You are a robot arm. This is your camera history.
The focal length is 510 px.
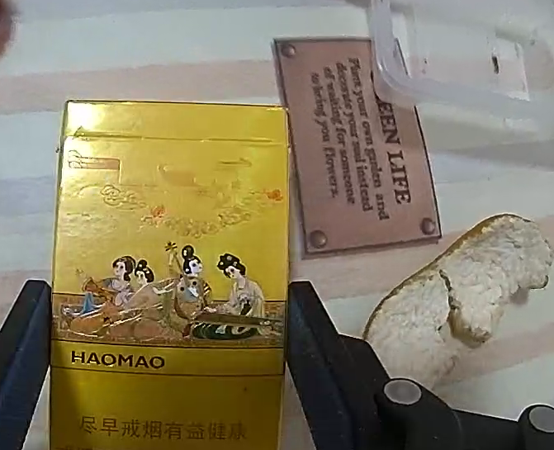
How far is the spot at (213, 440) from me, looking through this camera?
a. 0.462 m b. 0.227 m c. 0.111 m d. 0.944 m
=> c
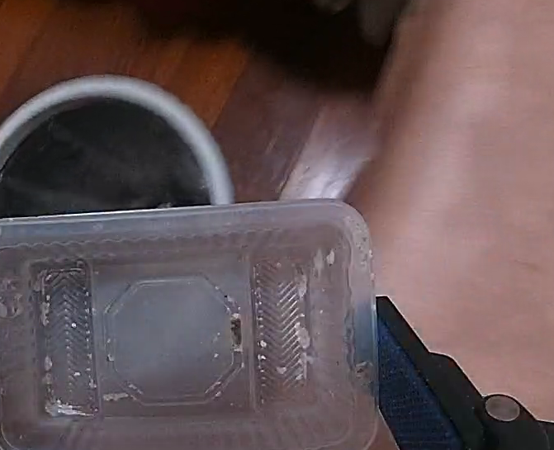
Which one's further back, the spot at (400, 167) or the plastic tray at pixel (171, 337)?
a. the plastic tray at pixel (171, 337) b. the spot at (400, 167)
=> b
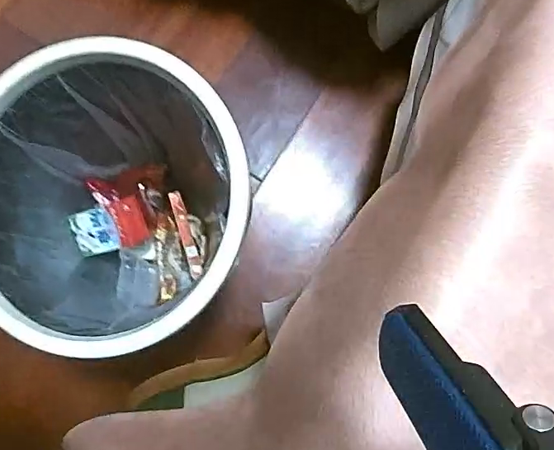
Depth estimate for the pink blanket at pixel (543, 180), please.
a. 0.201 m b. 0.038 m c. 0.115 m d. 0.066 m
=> a
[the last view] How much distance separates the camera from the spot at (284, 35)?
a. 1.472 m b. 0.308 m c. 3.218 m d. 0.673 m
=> d
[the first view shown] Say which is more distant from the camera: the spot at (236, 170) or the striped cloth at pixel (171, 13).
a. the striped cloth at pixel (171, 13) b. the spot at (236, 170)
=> a
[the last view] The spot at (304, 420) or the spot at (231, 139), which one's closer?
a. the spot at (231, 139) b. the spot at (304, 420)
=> b
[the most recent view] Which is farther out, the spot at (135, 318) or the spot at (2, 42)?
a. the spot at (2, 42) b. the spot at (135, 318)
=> a
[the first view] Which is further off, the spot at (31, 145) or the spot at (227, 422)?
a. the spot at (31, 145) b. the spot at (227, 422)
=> a
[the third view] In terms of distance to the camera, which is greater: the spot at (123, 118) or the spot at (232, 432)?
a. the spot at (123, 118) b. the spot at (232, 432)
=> a
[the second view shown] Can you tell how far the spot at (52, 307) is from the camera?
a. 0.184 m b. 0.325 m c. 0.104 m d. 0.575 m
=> c
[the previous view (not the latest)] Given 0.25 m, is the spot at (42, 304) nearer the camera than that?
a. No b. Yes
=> b
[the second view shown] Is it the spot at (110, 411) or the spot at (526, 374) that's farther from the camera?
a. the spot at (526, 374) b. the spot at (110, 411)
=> a
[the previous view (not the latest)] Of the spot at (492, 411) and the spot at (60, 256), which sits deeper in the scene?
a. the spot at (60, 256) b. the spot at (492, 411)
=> a
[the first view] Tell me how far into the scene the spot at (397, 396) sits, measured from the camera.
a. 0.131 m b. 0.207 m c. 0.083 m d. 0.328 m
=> c
